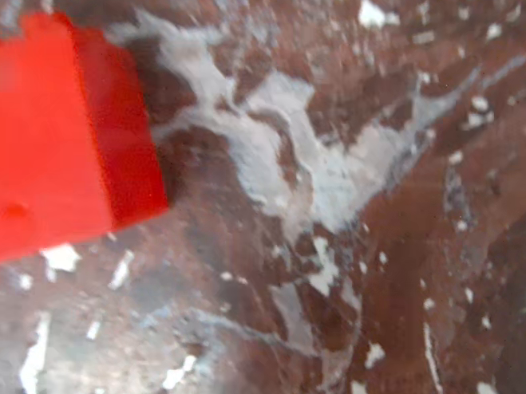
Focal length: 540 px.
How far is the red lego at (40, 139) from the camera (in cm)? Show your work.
Actual size: about 3.7 cm
Edges: (16, 40), (65, 242)
Size in the image = sqrt((65 - 16)^2 + (242 - 40)^2) = 208 px
Depth = focal length * actual size / size in the image = 540 * 3.7 / 208 = 9.6 cm
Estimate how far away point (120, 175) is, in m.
0.109
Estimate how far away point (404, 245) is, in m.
0.129
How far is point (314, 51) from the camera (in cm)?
13.0
